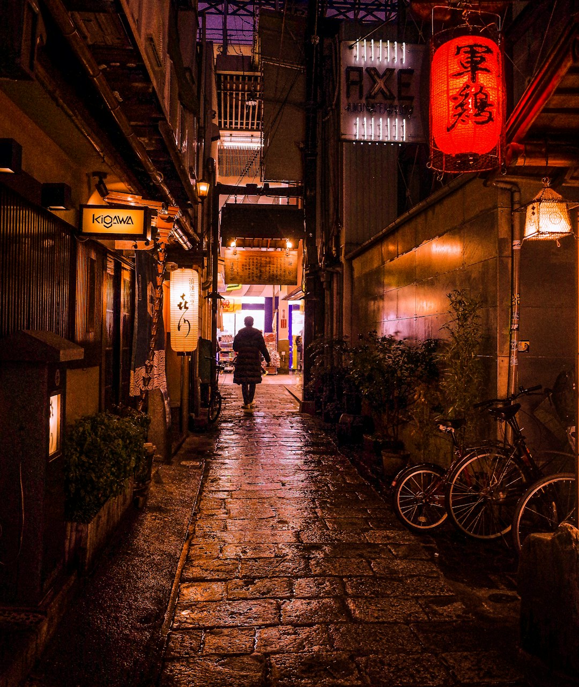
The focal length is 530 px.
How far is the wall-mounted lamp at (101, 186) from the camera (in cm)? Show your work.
Endpoints: (101, 171), (102, 199)
Real span ~ 42.4 cm
Span in the image = sqrt((102 - 101)**2 + (199 - 171)**2) = 28 px
Distance from the camera = focal length * real span / span in the image = 530 * 42.4 / 28 = 802.6 cm
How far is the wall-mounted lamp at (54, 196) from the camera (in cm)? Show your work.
Endpoints: (40, 195), (71, 195)
Real span ~ 32.5 cm
Span in the image = 71 - 40 = 31 px
Distance from the camera = focal length * real span / span in the image = 530 * 32.5 / 31 = 555.6 cm
